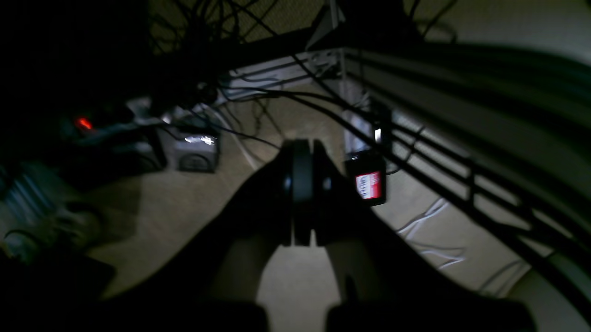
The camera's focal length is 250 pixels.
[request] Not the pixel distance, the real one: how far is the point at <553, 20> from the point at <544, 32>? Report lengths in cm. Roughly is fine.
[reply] 3 cm
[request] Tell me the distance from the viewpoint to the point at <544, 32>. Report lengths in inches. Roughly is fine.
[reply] 21 in
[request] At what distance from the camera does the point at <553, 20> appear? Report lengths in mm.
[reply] 511 mm
